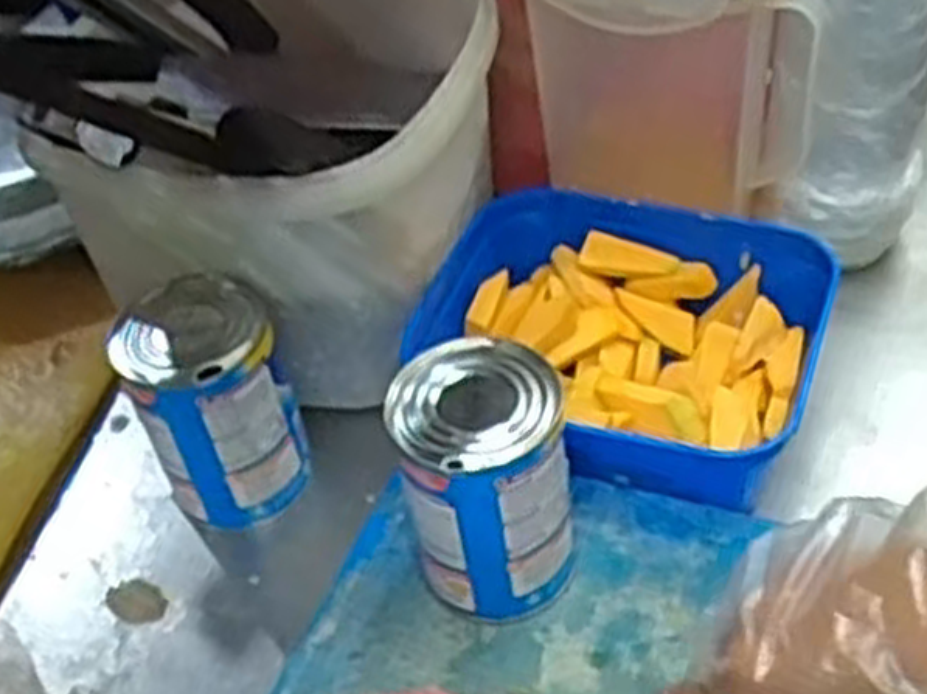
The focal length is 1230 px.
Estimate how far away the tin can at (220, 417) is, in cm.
61.5
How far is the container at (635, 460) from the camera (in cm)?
64.7
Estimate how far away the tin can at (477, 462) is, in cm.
54.1
